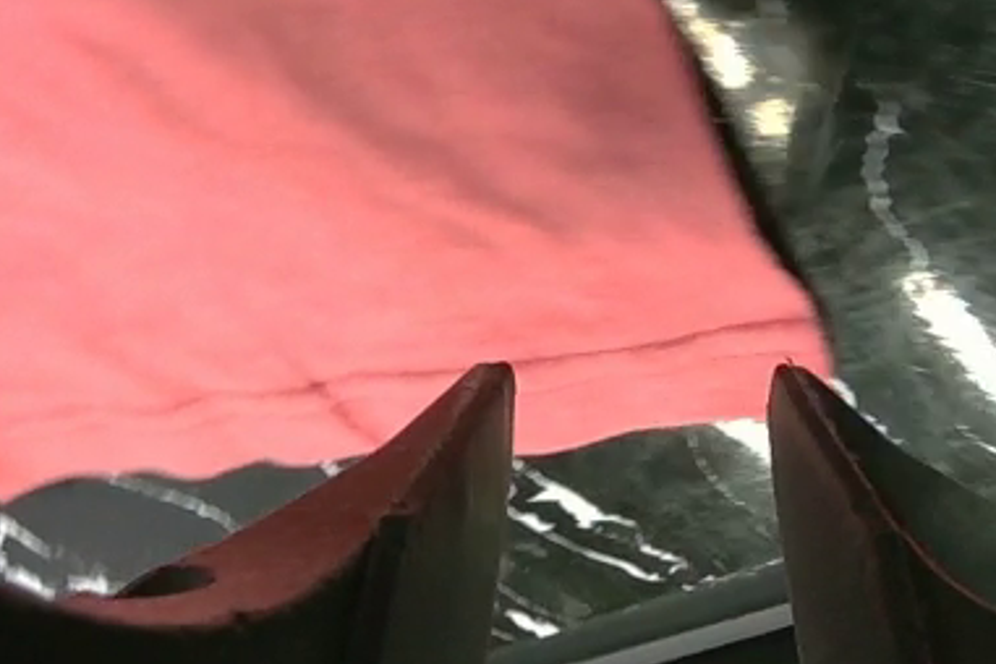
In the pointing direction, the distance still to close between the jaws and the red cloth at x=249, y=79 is 4 cm.
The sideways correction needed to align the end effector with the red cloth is 6 cm to the left.
